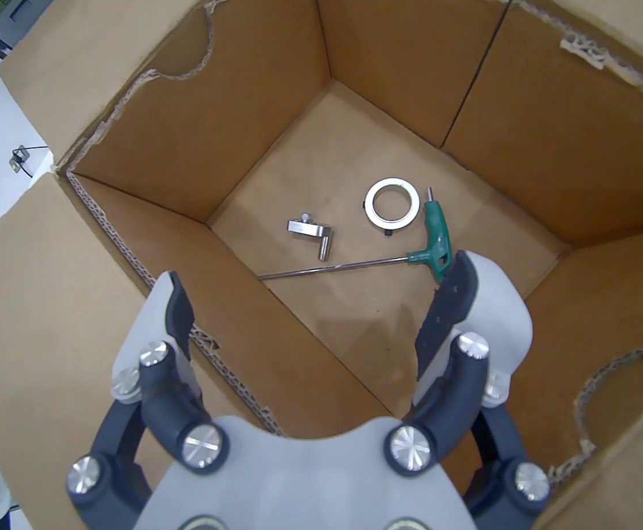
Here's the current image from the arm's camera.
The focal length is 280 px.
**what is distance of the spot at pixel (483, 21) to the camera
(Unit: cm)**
14.0 cm.

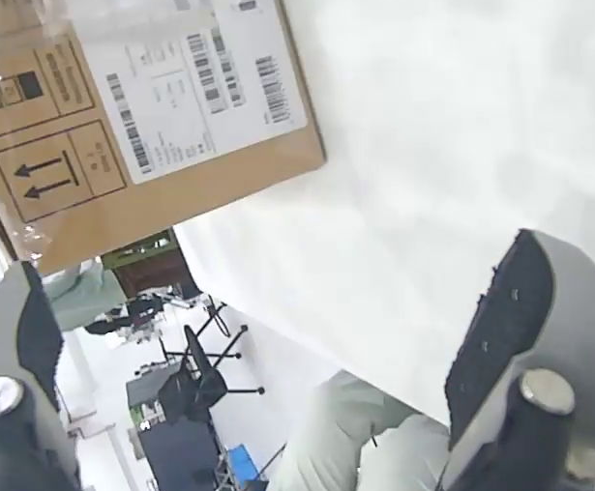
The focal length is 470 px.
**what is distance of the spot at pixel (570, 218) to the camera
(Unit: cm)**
13.9 cm.

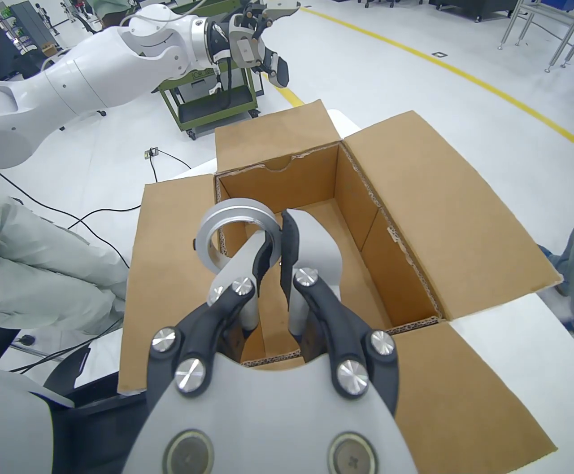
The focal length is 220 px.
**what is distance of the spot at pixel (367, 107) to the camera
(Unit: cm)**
168.5 cm.

